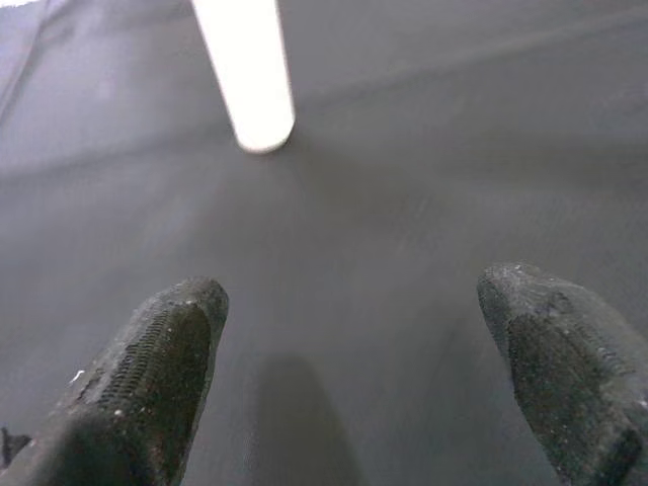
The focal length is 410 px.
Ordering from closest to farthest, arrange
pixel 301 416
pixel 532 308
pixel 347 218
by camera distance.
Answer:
pixel 532 308, pixel 301 416, pixel 347 218

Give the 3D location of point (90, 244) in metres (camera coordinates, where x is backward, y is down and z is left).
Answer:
(-0.190, 0.001, 0.109)

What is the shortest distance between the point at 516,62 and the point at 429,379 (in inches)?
7.37

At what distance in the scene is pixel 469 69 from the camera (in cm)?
22.8

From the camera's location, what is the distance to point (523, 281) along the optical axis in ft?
0.273

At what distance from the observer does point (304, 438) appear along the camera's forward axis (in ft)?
0.412

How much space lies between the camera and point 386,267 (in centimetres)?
16.0

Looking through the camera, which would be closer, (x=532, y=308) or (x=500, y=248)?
(x=532, y=308)

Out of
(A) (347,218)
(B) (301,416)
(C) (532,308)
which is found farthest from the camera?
(A) (347,218)

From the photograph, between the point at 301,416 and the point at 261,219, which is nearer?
the point at 301,416

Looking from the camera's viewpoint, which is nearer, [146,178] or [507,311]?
[507,311]

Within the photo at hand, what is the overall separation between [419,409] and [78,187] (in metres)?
0.199

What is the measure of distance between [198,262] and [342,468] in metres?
0.100

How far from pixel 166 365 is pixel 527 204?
0.502 feet

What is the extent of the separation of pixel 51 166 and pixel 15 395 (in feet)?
0.436

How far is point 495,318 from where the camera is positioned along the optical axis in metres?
0.088

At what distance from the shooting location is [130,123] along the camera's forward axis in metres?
0.244

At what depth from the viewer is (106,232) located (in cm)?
19.4

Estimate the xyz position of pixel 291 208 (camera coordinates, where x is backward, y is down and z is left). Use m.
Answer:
(-0.187, -0.015, 0.016)

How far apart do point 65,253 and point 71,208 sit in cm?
3.0

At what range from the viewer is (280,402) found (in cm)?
13.3

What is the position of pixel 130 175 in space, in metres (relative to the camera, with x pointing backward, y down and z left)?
(-0.216, -0.035, 0.103)

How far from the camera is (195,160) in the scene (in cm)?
21.5
